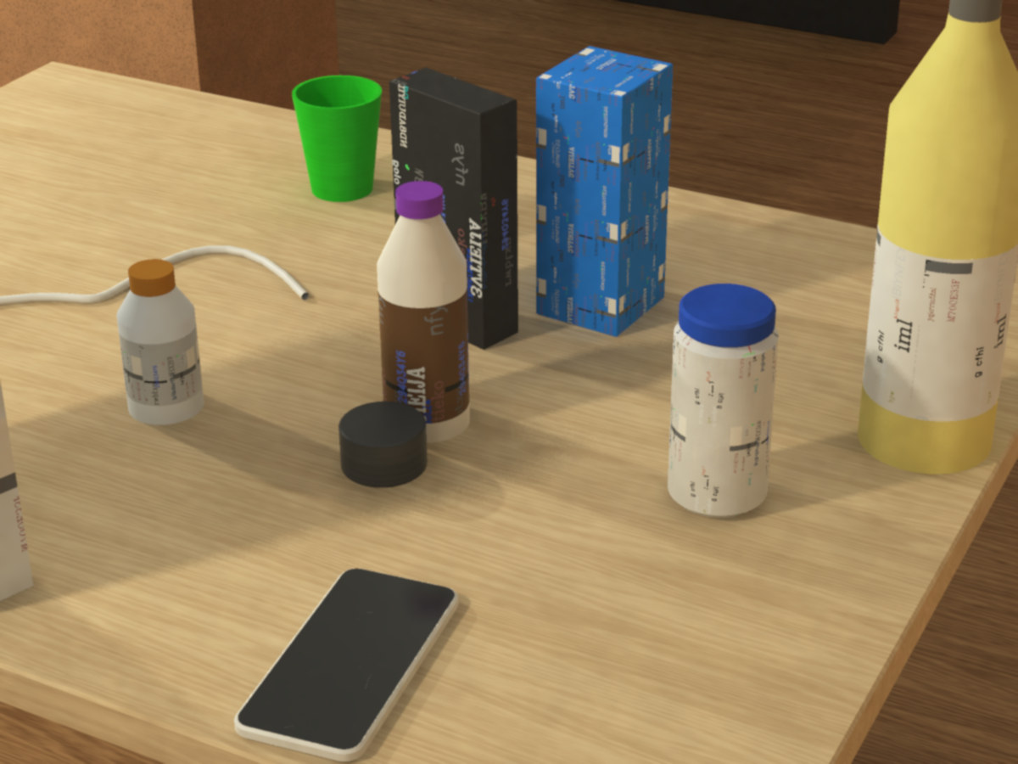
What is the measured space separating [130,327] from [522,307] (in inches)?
12.42

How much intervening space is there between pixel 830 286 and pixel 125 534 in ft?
1.917

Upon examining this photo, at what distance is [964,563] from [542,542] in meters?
1.365

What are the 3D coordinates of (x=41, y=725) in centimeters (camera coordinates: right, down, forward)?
(-52.7, 38.6, 217.8)

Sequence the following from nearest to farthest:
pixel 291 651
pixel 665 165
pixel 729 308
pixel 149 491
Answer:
1. pixel 291 651
2. pixel 729 308
3. pixel 149 491
4. pixel 665 165

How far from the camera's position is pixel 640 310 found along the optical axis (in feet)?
4.715

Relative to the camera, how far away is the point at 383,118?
3701 millimetres

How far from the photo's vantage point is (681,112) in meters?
3.715

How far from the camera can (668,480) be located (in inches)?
48.44

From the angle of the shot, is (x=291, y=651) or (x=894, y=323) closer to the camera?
(x=291, y=651)

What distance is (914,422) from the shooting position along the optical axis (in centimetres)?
123.9

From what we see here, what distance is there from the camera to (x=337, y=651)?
3.566 feet

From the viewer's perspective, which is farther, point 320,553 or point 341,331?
point 341,331

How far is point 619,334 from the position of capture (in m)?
1.419

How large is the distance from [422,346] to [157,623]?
0.841ft

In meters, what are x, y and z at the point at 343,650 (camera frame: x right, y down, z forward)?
(-0.093, 0.151, 1.087)

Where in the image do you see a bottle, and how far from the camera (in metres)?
(944, 252), 1.176 metres

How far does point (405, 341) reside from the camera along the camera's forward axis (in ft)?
4.120
